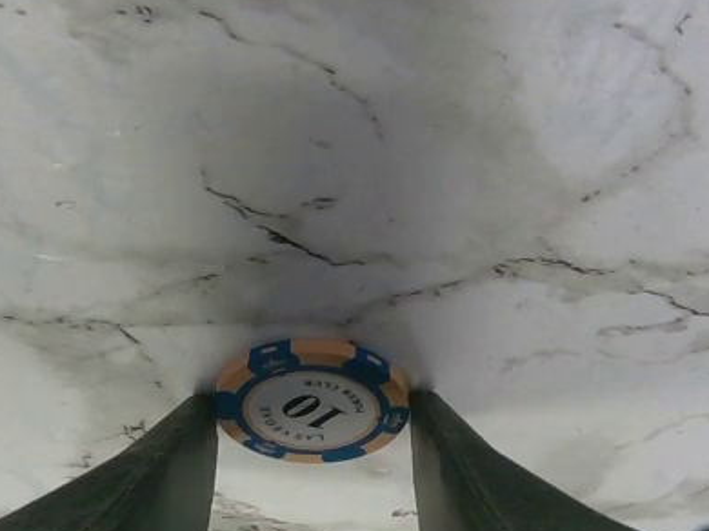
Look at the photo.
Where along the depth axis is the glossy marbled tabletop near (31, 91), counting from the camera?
97mm
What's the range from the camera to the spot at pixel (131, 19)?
90mm
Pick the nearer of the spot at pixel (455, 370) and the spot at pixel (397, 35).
the spot at pixel (397, 35)
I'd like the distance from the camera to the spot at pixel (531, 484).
92mm
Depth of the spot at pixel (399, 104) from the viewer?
99mm
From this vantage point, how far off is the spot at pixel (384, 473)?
168mm
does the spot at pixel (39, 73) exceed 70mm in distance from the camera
yes
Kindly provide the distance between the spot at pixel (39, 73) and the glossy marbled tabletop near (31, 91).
3mm
